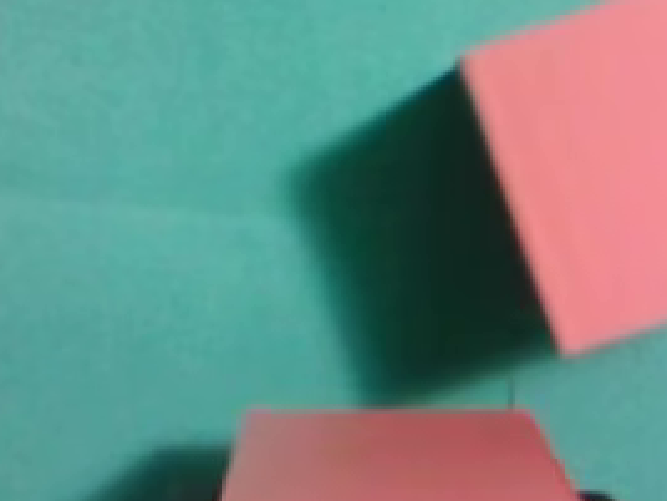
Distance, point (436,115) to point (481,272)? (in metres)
Somewhere around 0.020 m.
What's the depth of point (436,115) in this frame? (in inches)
It's about 5.7 in away.
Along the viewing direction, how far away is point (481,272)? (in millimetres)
Looks like 146 mm.
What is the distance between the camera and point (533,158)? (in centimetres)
The depth is 11.4 cm.
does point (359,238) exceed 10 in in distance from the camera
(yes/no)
No.
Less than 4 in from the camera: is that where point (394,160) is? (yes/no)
No.
